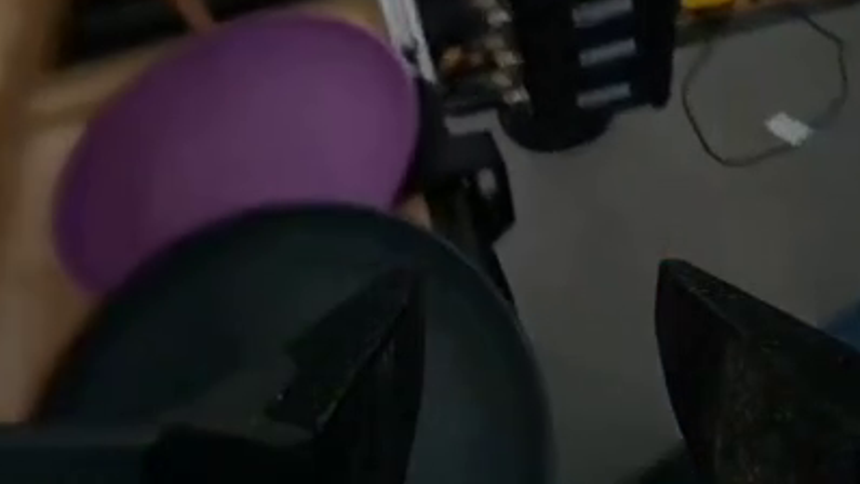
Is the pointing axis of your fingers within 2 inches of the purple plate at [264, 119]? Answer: No.
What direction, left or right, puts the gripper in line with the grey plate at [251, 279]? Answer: left
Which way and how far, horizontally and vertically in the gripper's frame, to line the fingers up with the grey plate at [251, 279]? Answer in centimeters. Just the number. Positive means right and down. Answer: -11.6, 9.3
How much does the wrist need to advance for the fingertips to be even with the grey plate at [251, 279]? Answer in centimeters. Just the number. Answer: 18.0
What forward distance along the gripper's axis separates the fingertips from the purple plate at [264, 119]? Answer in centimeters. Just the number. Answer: 29.2
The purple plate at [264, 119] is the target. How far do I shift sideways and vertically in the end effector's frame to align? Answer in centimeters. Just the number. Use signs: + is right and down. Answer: -14.0, 5.0
